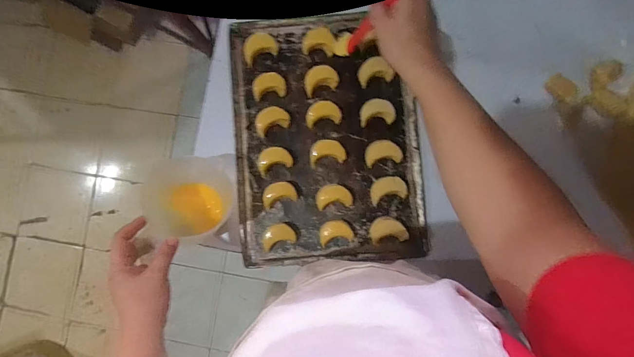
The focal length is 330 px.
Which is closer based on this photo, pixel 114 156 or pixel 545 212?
pixel 545 212

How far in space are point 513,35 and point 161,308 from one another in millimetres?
725

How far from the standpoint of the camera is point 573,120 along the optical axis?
579mm

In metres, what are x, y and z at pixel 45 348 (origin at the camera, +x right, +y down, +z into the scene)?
(-1.015, 0.633, 1.235)

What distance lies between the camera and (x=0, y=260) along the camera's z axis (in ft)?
4.798

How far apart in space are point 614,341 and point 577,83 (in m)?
0.570

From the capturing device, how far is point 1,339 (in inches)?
57.21

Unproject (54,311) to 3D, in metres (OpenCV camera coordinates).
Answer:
(-1.193, 0.606, 1.506)

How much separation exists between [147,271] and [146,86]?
129.4 centimetres

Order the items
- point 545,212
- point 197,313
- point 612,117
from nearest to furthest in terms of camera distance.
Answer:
point 545,212 → point 612,117 → point 197,313

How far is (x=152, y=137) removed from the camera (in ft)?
4.894

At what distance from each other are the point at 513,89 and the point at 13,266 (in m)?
2.007

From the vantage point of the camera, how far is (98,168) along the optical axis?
4.796ft

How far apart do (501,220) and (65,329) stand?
188.2 centimetres

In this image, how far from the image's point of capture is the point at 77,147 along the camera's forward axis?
154.8 cm

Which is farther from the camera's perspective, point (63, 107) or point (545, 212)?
point (63, 107)

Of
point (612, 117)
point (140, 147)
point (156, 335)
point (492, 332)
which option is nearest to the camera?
point (492, 332)

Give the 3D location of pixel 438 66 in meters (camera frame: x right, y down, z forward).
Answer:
(0.144, -0.133, 0.393)

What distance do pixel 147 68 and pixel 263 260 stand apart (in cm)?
122.9

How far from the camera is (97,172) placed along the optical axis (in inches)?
57.23

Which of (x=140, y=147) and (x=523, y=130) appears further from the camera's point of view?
(x=140, y=147)

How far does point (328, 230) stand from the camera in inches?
22.96

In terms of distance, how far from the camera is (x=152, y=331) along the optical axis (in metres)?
0.394
